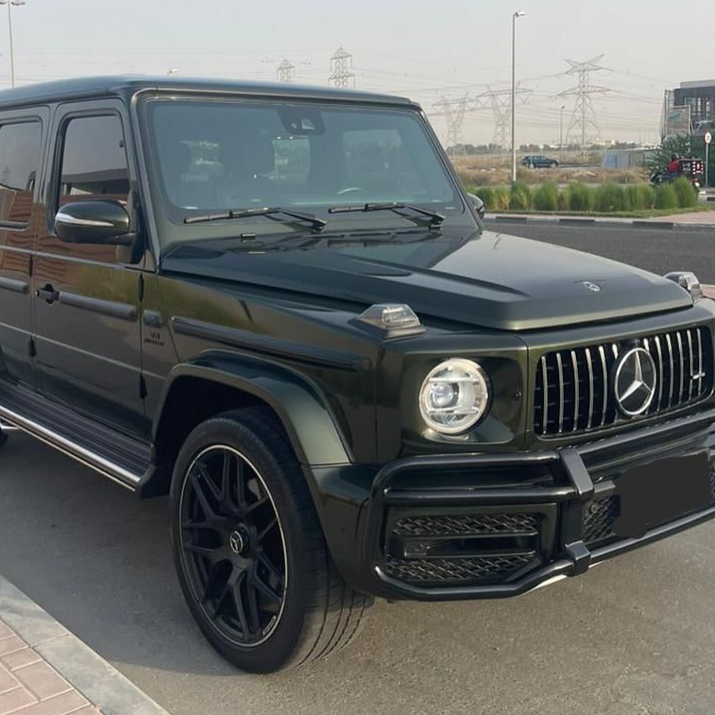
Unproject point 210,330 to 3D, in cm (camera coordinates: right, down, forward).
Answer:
(-52, -9, 358)

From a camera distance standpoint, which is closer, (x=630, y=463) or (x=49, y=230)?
(x=630, y=463)

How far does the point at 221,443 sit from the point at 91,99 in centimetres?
186

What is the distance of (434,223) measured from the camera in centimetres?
449

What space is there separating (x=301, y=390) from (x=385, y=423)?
1.10ft

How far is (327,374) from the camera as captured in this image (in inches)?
124

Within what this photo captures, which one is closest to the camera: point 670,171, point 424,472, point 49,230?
point 424,472

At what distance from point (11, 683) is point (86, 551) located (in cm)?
134

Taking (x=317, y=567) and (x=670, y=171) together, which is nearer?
(x=317, y=567)

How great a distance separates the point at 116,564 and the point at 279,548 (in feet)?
4.63

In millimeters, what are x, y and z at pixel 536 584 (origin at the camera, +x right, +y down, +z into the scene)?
(520, 663, 2988)

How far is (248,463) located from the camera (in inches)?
132

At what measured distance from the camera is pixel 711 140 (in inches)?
1835

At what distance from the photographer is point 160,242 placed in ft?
12.7

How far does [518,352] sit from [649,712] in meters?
1.24

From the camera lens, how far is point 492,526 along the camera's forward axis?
300 centimetres

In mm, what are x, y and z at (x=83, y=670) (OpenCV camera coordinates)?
(-906, 1037, 3338)

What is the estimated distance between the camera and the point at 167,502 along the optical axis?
529 cm

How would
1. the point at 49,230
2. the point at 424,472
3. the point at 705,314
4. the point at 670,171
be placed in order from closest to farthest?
the point at 424,472 → the point at 705,314 → the point at 49,230 → the point at 670,171

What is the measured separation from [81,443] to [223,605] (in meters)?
1.16

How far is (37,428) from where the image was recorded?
182 inches

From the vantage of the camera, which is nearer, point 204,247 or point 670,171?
point 204,247

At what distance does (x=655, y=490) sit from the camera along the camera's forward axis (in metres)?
3.28
